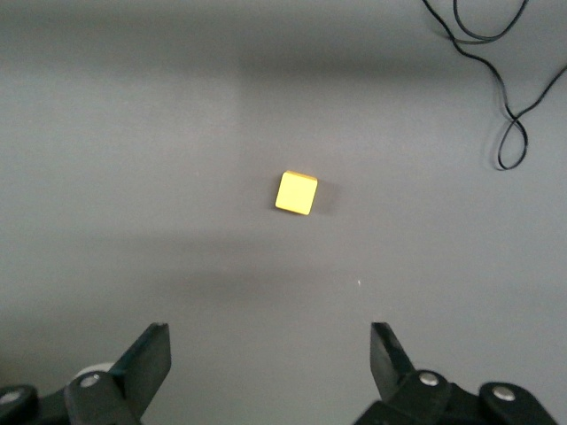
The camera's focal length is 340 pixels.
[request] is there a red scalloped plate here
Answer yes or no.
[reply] No.
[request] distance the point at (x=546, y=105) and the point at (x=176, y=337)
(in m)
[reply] The distance from the point at (x=546, y=105) to the point at (x=176, y=337) is 0.682 m.
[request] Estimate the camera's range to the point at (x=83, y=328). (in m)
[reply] Judging by eye, the point at (x=83, y=328) is 0.595 m from the camera.
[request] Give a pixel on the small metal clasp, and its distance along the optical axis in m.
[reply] I can't spot any small metal clasp.
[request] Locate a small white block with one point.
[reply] I don't see any small white block in this image.
